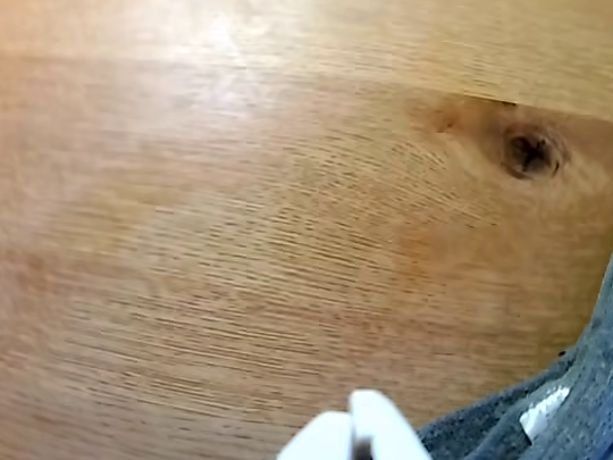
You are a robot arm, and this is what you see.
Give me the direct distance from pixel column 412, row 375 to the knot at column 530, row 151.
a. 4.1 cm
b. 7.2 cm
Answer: b.
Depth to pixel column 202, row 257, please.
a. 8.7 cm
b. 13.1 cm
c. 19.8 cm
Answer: b.
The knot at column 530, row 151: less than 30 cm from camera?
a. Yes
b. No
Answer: a.
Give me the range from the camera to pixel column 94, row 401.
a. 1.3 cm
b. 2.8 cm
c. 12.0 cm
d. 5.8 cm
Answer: c.
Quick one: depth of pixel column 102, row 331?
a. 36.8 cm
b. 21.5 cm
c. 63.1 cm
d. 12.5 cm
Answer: d.
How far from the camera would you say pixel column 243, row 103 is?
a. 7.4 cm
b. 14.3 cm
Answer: b.
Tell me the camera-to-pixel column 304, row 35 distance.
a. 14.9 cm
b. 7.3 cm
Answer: a.
